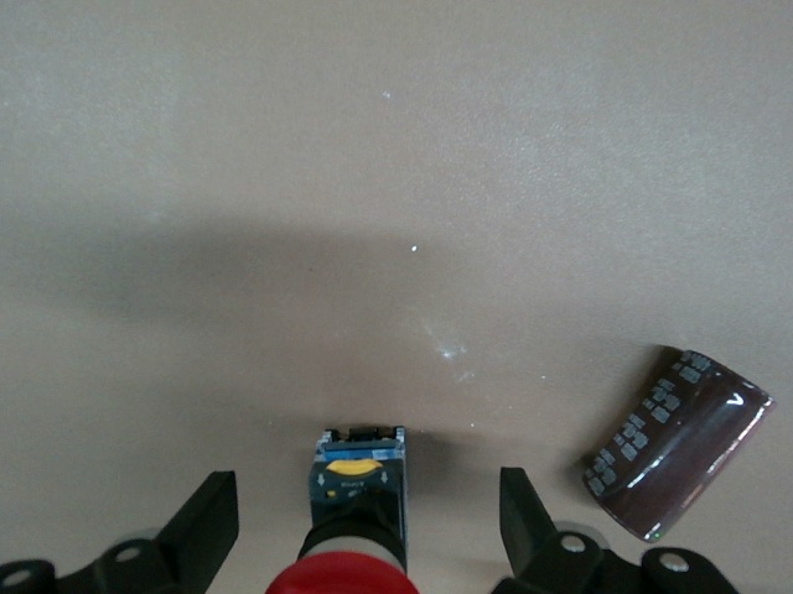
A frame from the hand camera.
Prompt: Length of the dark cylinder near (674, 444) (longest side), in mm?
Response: About 61 mm, I think.

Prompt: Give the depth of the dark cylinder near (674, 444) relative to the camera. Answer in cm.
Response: Around 15.5 cm.

